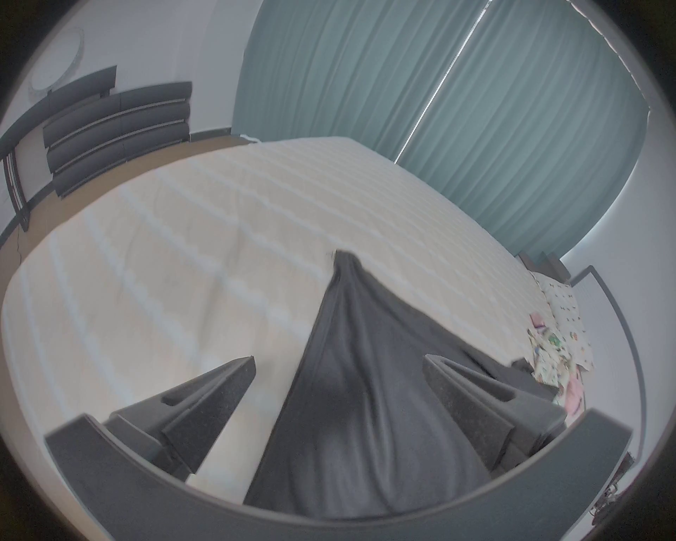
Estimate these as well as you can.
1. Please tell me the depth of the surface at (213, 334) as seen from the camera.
142 mm
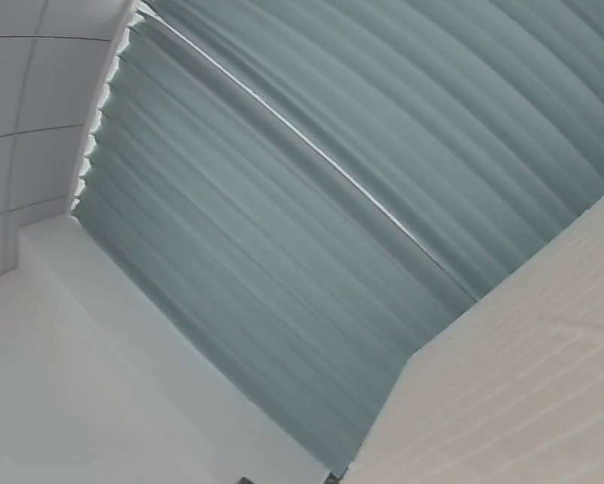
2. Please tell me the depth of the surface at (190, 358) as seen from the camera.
2620 mm
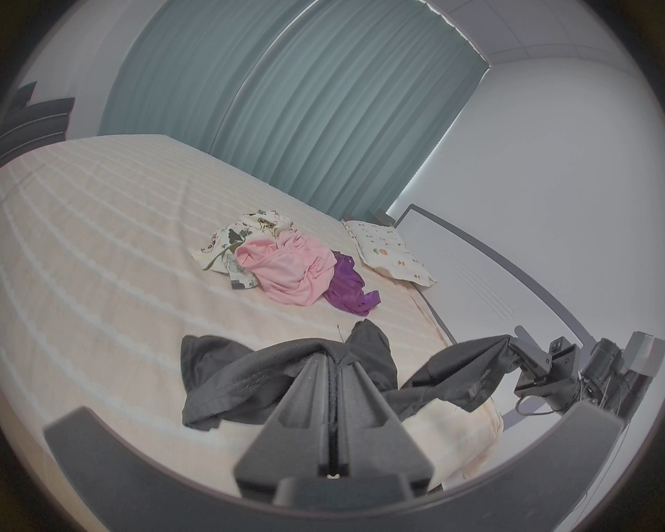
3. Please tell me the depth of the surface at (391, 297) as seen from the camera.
738 mm
